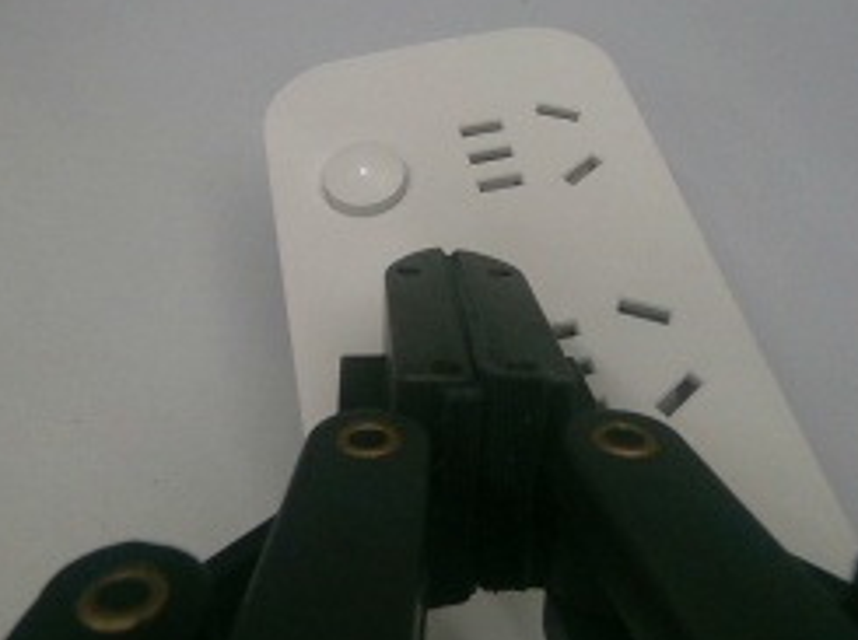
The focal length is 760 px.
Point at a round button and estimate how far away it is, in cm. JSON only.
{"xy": [365, 176], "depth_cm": 13.4}
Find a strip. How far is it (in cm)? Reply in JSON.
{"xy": [460, 180], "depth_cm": 13.4}
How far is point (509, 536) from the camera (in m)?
0.077
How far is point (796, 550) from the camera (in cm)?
9.6
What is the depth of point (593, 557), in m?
0.064
